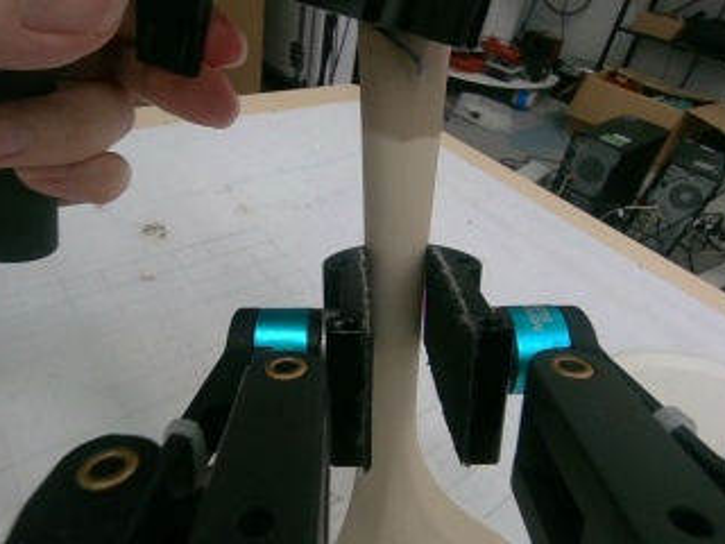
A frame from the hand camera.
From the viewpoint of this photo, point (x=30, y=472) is 21.3 cm away.
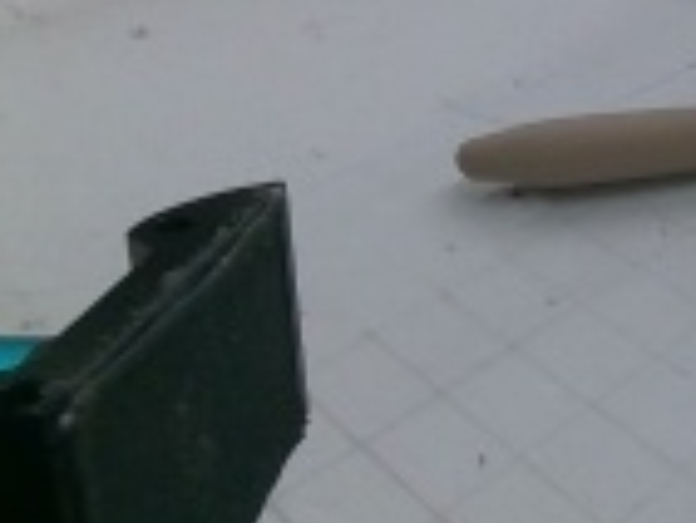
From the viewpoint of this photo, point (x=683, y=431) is 20.6 cm away.
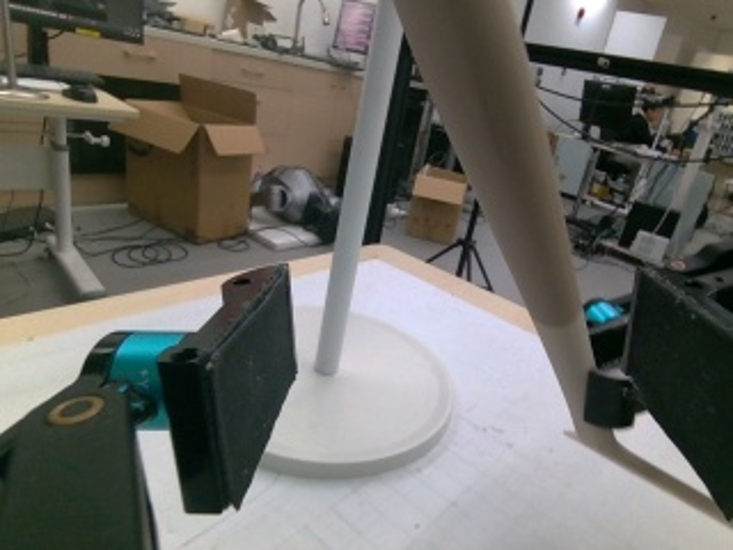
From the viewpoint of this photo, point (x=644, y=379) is 9.1 cm away.
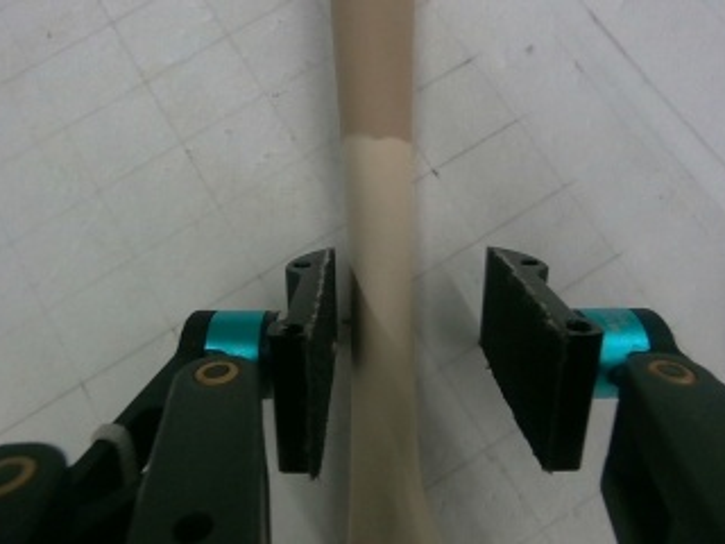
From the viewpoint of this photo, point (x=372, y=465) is 9.2 cm away.
